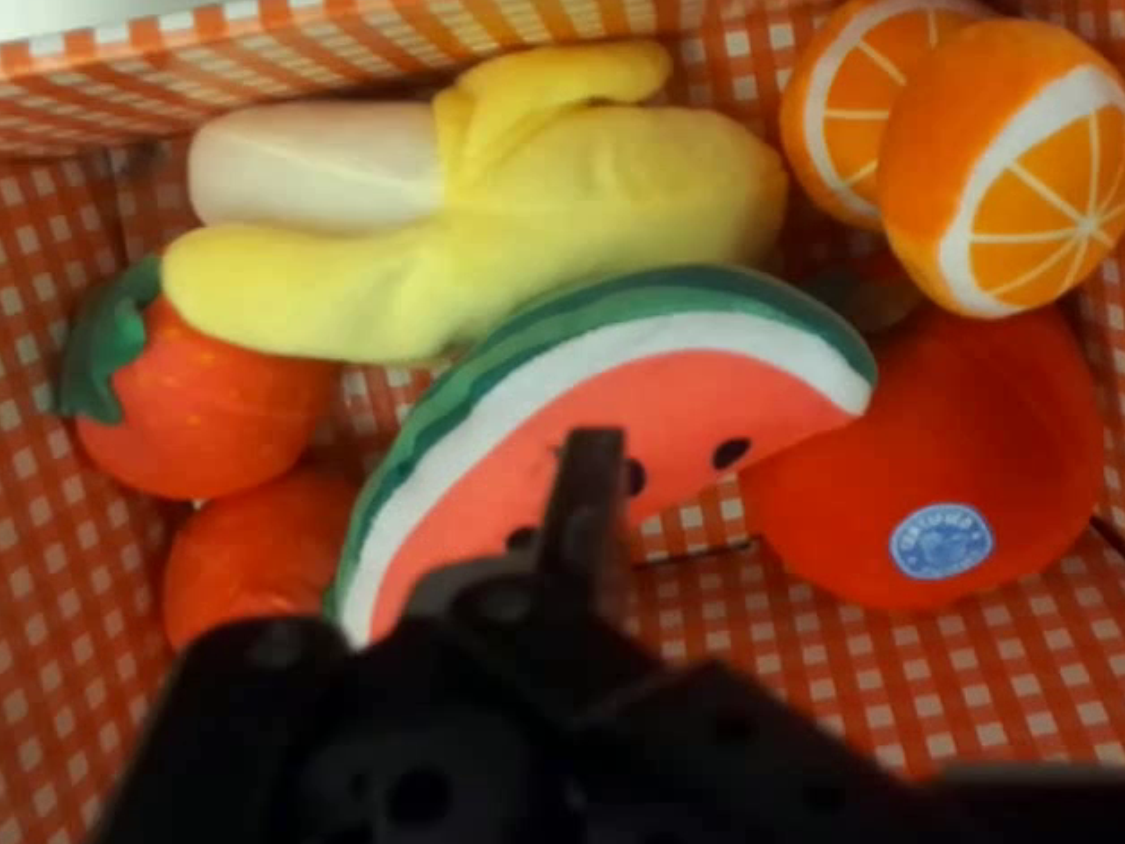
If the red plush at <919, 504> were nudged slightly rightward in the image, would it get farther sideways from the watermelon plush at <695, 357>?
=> Yes
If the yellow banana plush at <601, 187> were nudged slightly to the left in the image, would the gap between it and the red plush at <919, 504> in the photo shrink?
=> No
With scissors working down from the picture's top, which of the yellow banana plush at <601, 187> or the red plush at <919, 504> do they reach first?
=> The yellow banana plush
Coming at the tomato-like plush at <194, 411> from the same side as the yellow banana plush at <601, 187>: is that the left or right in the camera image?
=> Right
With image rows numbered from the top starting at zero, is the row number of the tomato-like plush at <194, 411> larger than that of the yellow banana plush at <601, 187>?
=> Yes
